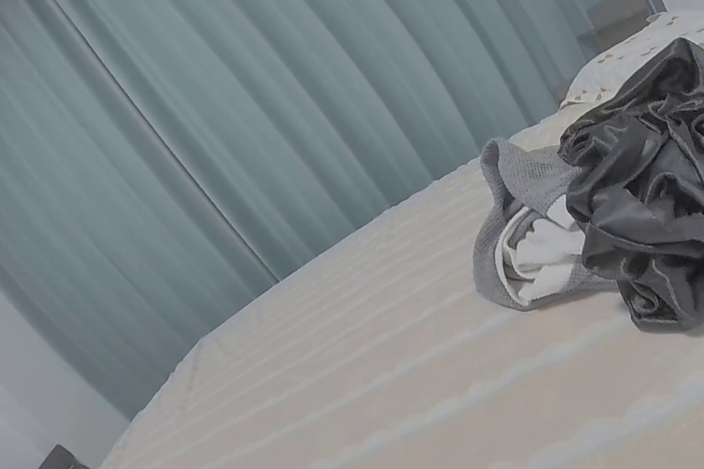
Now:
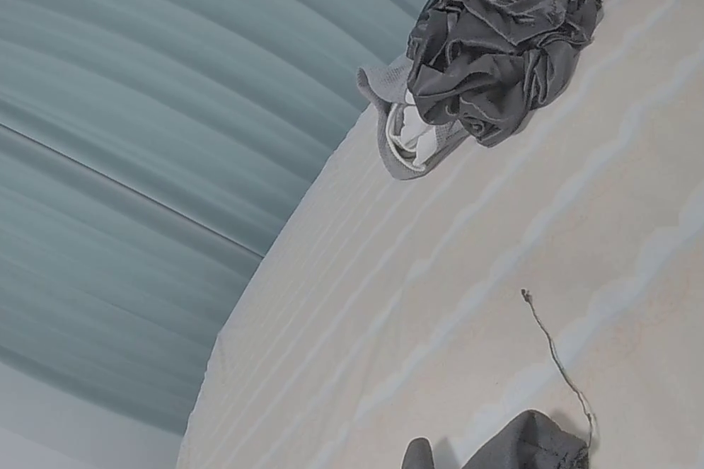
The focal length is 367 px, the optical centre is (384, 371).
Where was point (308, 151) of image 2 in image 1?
[366, 196]
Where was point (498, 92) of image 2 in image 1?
[694, 270]
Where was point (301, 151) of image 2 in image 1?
[358, 193]
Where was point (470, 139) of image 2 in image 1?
[612, 300]
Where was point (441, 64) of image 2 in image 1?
[630, 194]
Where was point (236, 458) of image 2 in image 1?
out of view
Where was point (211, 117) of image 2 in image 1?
[284, 121]
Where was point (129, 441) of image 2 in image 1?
[72, 401]
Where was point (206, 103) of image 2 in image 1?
[284, 105]
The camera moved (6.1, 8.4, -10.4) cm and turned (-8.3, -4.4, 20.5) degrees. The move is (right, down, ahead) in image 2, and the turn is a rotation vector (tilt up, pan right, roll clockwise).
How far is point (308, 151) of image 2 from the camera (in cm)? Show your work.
Same point in image 1: (366, 196)
Lens distortion: too large to triangulate
Depth by eye ≈ 136.5 cm
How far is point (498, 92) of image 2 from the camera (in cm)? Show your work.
Same point in image 1: (694, 270)
Lens distortion: too large to triangulate
Depth by eye ≈ 24.1 cm
